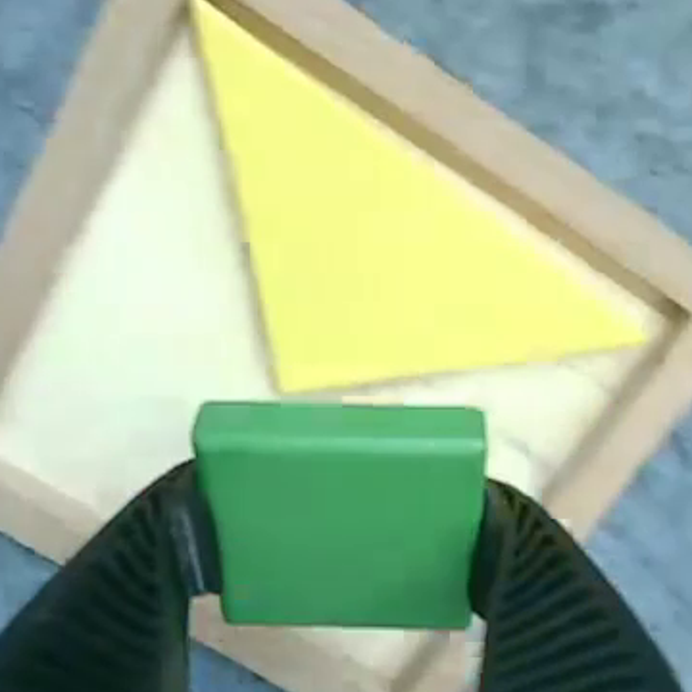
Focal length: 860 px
Across the image, toward the green square, which way does the wooden tray seen at <83, 362> need to go? Left or right?
=> right
The wooden tray seen at <83, 362> is the target. Which way does the yellow triangle have to move in the image to reach it, right or left?
=> left
The green square narrower than 0.09 meters?
=> yep
Suppose the green square doesn't move. Would the wooden tray seen at <83, 362> have to travel farther from the camera or closer to the camera to reach it?
=> closer
As seen in the frame, should the yellow triangle be carried up or down to reach the green square?
=> down
vertically in the picture, does the wooden tray seen at <83, 362> go down or up to reach the green square?
=> down
